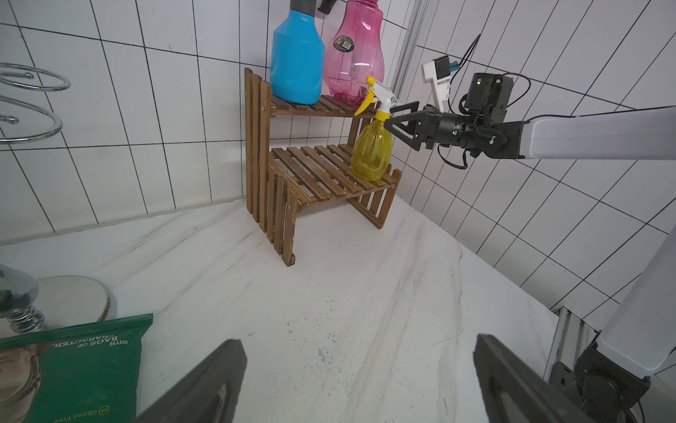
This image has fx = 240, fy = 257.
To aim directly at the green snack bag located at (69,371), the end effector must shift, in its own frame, down.
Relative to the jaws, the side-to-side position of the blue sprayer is 8.9 cm to the left.
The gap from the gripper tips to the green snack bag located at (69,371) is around 34.2 cm.
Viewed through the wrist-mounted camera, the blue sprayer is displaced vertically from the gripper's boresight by 11.3 cm up.
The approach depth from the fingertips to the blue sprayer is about 39.7 cm.
